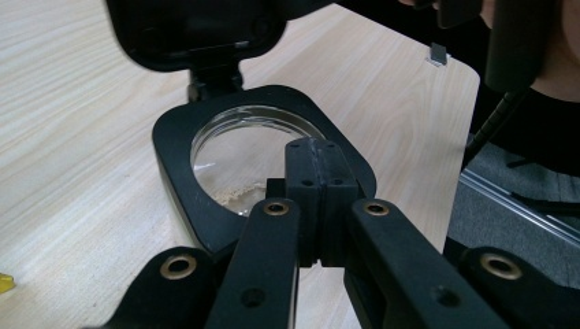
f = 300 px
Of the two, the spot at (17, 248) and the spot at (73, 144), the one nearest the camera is the spot at (17, 248).
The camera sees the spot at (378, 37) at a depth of 381 millimetres.
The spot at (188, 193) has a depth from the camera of 85 millimetres.
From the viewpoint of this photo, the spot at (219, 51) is 121 millimetres away.
